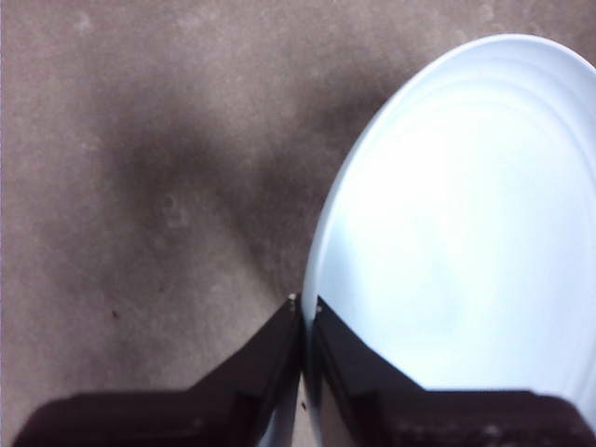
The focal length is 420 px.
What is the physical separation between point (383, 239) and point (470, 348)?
69 mm

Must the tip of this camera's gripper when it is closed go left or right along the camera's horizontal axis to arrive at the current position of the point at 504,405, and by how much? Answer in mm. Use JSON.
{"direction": "right", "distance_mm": 26}

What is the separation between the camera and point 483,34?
353mm

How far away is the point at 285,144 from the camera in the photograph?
297 mm

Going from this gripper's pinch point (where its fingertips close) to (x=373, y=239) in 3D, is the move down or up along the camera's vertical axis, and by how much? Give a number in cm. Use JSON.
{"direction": "up", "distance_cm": 2.1}

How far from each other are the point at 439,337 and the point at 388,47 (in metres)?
0.240

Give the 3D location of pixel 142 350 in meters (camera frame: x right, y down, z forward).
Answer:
(-0.096, 0.074, 0.251)

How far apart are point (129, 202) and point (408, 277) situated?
0.185 metres

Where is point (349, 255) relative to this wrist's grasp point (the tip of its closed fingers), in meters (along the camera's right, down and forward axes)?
(0.017, -0.015, 0.023)

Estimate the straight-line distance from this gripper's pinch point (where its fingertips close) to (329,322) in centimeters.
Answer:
2.4

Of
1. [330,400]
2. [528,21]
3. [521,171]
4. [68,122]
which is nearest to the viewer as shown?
[330,400]

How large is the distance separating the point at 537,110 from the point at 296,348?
6.13 inches

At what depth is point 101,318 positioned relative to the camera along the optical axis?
9.88 inches

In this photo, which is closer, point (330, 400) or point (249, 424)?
point (249, 424)

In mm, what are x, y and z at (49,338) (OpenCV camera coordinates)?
(-147, 65, 244)

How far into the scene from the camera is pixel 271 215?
28.2 centimetres

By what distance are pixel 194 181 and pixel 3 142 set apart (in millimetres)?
119

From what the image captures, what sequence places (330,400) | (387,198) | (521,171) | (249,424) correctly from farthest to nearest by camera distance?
(521,171), (387,198), (330,400), (249,424)

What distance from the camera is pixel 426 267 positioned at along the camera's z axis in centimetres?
17.8

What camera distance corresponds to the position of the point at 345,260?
0.507ft

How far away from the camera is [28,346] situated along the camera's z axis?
24.1 cm

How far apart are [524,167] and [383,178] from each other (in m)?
0.079

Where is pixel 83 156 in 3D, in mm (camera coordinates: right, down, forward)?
(-142, -43, 272)

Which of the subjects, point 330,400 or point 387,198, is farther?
point 387,198

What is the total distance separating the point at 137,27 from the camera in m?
0.300

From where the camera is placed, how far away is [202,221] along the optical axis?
0.275 meters
